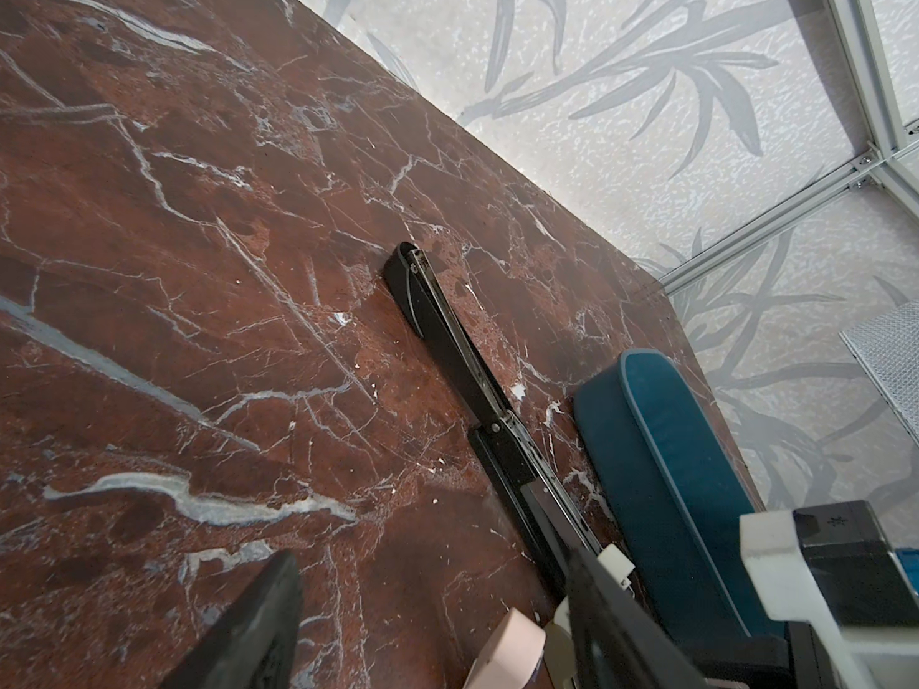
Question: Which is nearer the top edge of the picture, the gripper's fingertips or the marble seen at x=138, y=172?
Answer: The marble seen at x=138, y=172 is closer to the top edge than the gripper's fingertips.

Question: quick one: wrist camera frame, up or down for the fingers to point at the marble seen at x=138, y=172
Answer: Pointing the TCP at the marble seen at x=138, y=172 means moving it in the image up.

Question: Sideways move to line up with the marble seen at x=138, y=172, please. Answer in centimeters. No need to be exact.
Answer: The lateral shift required before the jaws line up with the marble seen at x=138, y=172 is 16 centimetres to the left.

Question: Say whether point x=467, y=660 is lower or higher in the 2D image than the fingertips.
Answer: In the 2D image, point x=467, y=660 appears lower than the fingertips.

